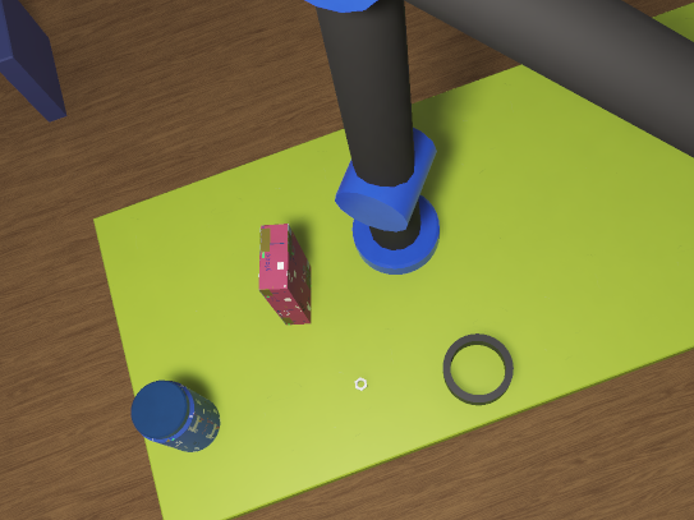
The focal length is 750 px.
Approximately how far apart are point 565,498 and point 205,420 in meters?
0.98

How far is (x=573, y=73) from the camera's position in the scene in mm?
560

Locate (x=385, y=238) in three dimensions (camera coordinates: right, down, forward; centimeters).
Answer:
(5.4, -3.0, 104.8)

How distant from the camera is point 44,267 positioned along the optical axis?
2016mm

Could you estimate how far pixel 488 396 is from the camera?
100.4cm

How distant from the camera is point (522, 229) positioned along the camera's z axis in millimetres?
1107

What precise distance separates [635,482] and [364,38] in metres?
1.36

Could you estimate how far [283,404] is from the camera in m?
1.06

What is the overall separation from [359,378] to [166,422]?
0.894ft

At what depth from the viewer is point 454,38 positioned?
2.10m

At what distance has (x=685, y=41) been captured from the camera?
0.56 m

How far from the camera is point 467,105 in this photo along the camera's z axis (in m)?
1.19

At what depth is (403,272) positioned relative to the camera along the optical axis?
3.599 feet

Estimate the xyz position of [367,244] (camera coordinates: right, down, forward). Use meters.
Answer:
(0.030, -0.022, 1.094)

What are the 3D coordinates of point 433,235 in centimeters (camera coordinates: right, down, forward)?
(12.7, -3.5, 108.5)
